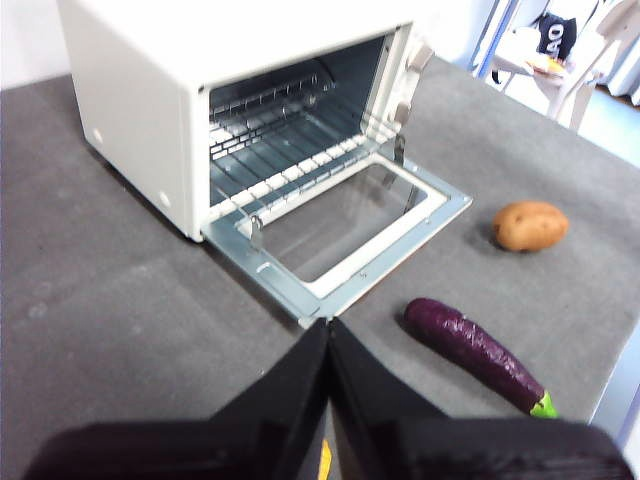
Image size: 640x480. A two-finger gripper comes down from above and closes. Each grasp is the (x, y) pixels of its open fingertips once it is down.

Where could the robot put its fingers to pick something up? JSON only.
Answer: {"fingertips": [[501, 205], [523, 253]]}

